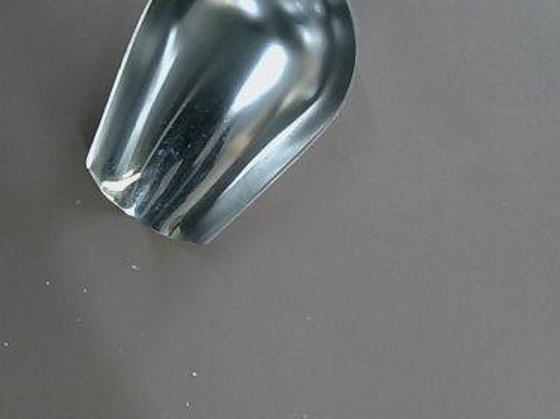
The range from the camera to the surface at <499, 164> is 358 millimetres.
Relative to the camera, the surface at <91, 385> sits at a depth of 347 millimetres.
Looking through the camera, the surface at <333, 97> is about 309 millimetres away.
